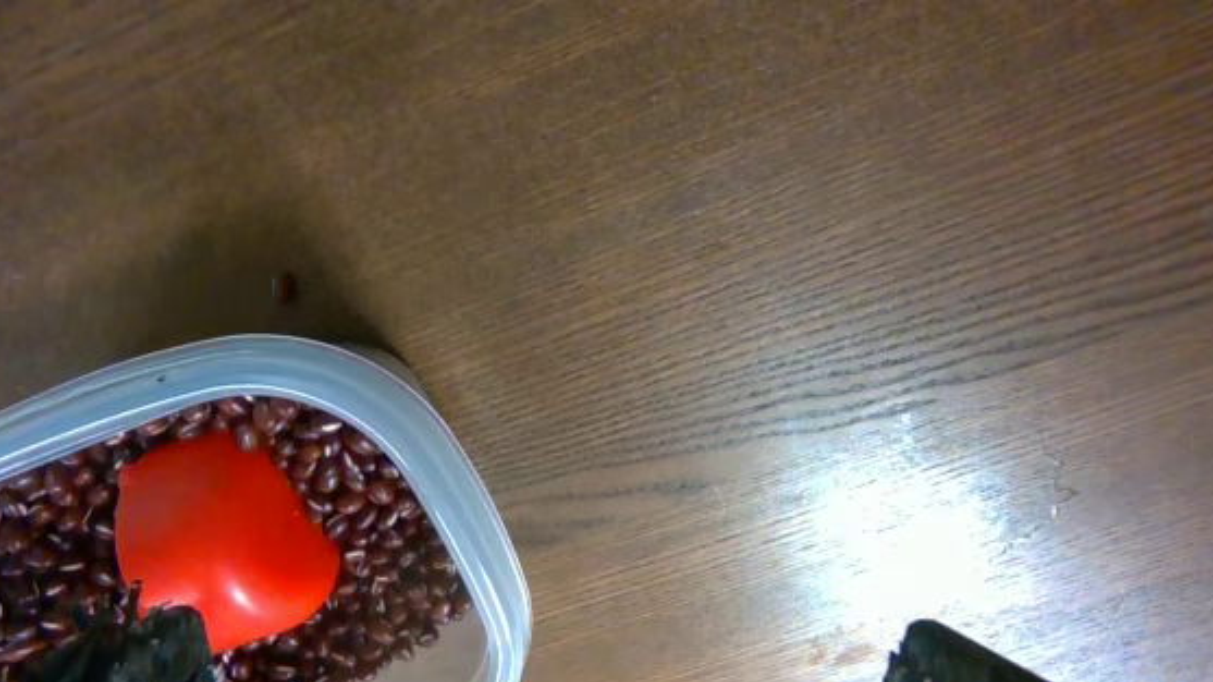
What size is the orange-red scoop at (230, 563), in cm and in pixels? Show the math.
Real size ~ 5.4 cm
Edge pixels: (152, 454), (279, 631)
Size in the image = sqrt((279 - 152)**2 + (631 - 454)**2) = 218 px
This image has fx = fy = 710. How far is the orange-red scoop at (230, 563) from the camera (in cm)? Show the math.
Depth = focal length * real size / size in the image = 710 * 5.4 / 218 = 17.6 cm
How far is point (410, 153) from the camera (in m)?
0.194
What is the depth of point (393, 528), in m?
0.189
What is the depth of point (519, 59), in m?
0.186
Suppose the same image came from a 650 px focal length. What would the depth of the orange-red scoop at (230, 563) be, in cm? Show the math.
Depth = focal length * real size / size in the image = 650 * 5.4 / 218 = 16.1 cm
